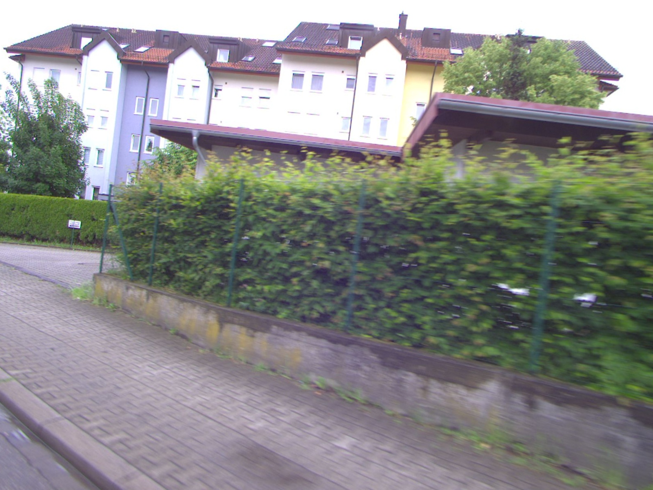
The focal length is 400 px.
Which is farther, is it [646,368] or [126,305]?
[126,305]

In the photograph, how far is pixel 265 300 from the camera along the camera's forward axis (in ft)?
17.2

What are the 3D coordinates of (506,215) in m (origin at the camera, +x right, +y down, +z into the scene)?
(1.59, -0.25, 3.55)

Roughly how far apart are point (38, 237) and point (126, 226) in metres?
14.0

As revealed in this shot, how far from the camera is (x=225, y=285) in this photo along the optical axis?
6094 mm

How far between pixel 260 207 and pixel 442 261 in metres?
2.41

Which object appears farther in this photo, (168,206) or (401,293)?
(168,206)

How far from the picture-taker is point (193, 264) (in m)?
6.25

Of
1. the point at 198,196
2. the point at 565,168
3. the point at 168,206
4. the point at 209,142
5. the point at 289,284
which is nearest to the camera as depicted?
the point at 565,168

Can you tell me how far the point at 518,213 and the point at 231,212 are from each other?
11.9 ft

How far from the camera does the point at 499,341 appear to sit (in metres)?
3.79

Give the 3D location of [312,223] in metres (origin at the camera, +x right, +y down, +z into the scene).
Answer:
(-0.17, -0.24, 4.84)

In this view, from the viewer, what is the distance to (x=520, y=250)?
3.63 meters

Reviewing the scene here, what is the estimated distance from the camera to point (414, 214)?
419 cm

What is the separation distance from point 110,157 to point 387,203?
3172 cm

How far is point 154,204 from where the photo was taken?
6764 millimetres

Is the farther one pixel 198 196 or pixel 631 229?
pixel 198 196

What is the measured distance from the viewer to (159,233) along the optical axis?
6961 mm

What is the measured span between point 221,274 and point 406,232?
2680 millimetres

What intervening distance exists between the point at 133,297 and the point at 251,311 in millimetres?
2241

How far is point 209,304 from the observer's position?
5221 millimetres

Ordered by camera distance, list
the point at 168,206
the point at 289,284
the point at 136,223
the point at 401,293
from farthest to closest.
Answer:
1. the point at 136,223
2. the point at 168,206
3. the point at 289,284
4. the point at 401,293

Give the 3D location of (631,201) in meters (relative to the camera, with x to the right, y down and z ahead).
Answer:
(2.43, -0.33, 3.20)
